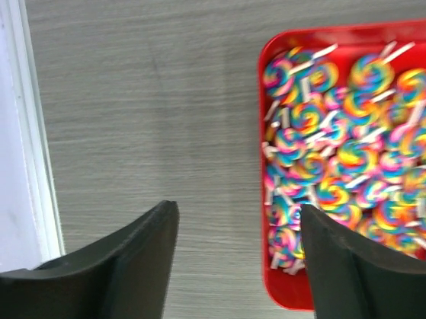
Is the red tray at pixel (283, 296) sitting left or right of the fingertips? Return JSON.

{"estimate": "right"}

